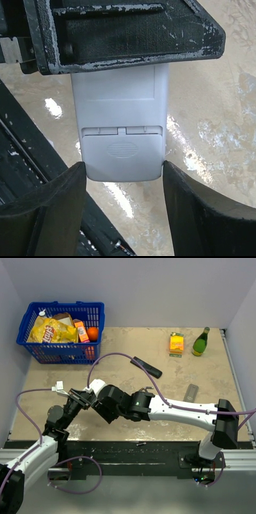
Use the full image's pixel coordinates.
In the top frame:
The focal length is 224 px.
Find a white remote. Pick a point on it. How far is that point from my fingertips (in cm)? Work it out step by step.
Where the fingertips would meet: pixel (124, 166), depth ≈ 14.9 cm
White remote: pixel (121, 122), depth ≈ 12.9 cm
Forward = object depth - fingertip depth = 12.9 - 14.9 = -2.0 cm
Right of the fingertips ≈ -0.2 cm
Down from the fingertips ≈ -2.8 cm
Distance = √(forward² + right² + down²) = √((-2.0)² + (-0.2)² + (-2.8)²) = 3.4 cm
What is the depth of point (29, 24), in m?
0.08
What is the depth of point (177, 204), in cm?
10.5
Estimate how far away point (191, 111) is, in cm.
30.2
